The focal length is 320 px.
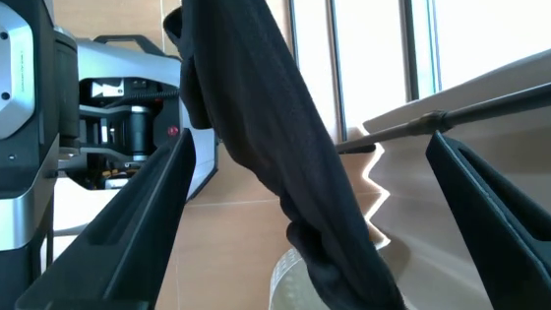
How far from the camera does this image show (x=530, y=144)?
0.52m

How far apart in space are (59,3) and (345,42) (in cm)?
103.4

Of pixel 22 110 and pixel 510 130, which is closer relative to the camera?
pixel 22 110

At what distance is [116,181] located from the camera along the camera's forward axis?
0.97 m

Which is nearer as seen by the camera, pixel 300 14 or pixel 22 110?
pixel 22 110

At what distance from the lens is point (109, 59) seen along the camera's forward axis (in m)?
0.91

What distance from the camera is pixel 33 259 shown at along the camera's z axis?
1.029 ft

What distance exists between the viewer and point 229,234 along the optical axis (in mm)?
1214

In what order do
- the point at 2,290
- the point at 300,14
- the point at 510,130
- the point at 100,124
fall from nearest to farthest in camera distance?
the point at 2,290 → the point at 510,130 → the point at 100,124 → the point at 300,14

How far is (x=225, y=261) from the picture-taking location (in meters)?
1.21

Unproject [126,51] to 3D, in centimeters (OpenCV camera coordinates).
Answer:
(-42.5, -29.5, 91.8)

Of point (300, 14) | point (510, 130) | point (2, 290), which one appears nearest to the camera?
point (2, 290)

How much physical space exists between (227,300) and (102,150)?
2.356 ft

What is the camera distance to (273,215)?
4.000ft

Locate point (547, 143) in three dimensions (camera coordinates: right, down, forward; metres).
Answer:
(0.440, -0.019, 0.486)

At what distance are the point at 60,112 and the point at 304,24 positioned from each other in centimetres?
98.6

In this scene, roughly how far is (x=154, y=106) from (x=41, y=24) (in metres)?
0.62

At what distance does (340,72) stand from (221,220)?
72.9cm

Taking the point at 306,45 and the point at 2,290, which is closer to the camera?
the point at 2,290

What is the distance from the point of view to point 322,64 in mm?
1203

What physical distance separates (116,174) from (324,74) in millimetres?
799

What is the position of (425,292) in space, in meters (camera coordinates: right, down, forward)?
(0.447, 0.410, 0.909)

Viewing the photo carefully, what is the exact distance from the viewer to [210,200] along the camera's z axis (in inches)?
47.59
